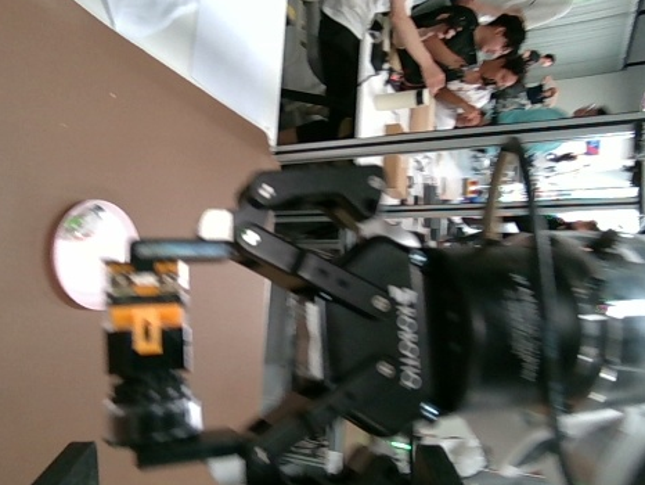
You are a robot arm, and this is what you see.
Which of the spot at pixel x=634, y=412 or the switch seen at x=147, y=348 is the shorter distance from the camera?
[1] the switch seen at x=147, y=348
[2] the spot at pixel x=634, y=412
1

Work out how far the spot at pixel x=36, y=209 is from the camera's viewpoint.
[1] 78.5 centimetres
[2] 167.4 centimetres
1

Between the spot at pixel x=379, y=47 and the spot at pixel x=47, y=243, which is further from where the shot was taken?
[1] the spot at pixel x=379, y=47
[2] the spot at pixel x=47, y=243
1

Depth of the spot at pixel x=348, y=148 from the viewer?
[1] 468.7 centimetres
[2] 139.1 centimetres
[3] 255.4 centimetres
2

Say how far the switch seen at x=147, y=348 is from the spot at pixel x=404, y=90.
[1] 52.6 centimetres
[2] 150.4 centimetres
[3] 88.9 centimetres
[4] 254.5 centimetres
4

